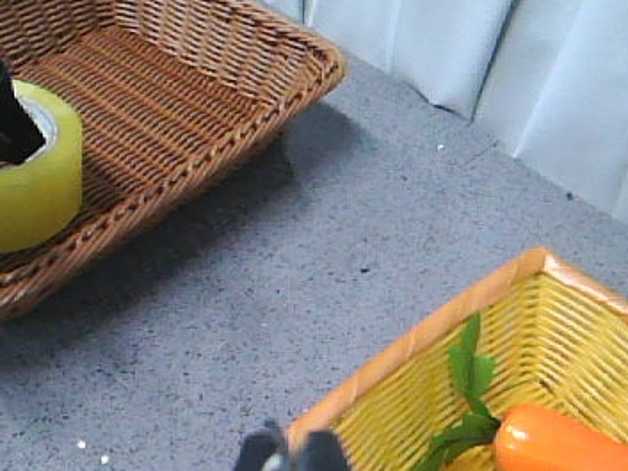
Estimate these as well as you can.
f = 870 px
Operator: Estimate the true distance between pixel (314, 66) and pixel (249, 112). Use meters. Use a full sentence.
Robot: The distance separating pixel (314, 66) and pixel (249, 112) is roughly 0.061 m.
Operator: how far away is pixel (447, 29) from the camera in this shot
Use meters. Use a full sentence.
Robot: The depth of pixel (447, 29) is 0.664 m.
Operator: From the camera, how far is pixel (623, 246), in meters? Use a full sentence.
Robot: Relative to the camera, pixel (623, 246) sits at a depth of 0.618 m.
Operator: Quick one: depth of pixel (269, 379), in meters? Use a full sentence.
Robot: Pixel (269, 379) sits 0.483 m from the camera.
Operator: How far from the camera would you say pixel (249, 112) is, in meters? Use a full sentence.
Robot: Along the camera's viewing axis, pixel (249, 112) is 0.635 m out.
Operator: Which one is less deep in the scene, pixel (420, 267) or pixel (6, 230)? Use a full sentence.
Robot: Of pixel (420, 267) and pixel (6, 230), the camera is closer to pixel (6, 230).
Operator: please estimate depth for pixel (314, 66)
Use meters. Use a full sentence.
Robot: Pixel (314, 66) has a depth from the camera of 0.608 m.
